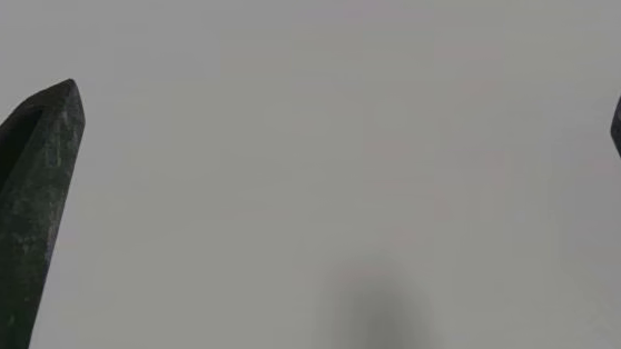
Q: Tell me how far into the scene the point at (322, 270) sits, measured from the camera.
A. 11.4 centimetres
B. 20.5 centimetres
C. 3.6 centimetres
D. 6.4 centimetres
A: B
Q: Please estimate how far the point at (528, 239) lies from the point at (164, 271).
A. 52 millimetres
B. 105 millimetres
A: B
